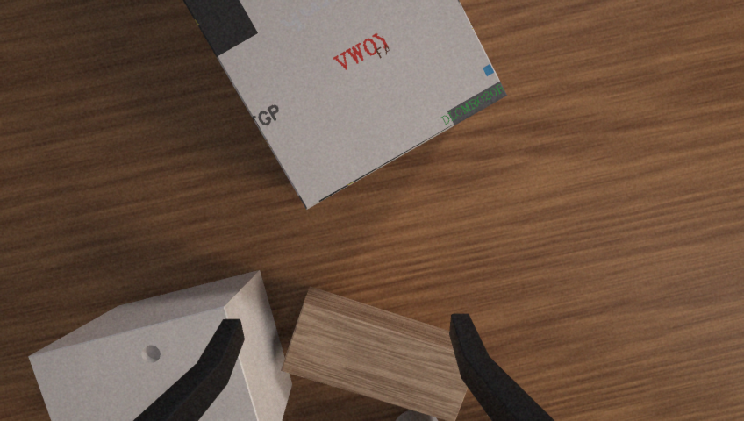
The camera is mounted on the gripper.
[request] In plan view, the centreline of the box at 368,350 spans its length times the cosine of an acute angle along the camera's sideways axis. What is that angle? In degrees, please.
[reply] 19
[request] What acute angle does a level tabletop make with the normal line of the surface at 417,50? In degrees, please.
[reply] 90
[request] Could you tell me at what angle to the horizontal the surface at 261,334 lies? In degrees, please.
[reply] 90
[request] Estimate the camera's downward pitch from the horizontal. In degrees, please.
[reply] 84
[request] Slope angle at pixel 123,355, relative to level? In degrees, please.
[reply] 0
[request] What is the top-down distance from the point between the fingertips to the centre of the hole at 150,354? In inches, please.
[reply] 4
